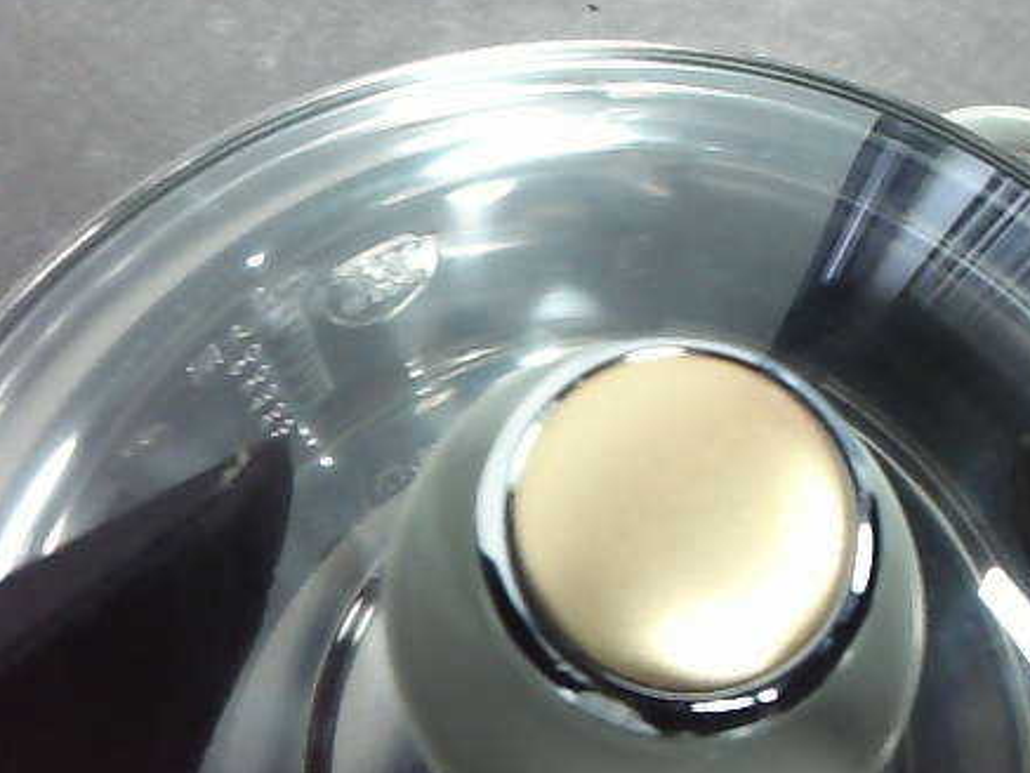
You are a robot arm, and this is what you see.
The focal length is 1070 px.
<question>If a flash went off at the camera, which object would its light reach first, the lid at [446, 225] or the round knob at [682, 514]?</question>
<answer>the round knob</answer>
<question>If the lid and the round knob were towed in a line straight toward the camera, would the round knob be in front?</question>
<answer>yes</answer>
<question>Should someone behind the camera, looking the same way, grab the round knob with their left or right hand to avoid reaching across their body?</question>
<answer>right</answer>
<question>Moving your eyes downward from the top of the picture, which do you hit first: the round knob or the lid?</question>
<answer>the lid</answer>
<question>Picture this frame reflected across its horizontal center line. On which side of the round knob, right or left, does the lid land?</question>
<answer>left</answer>
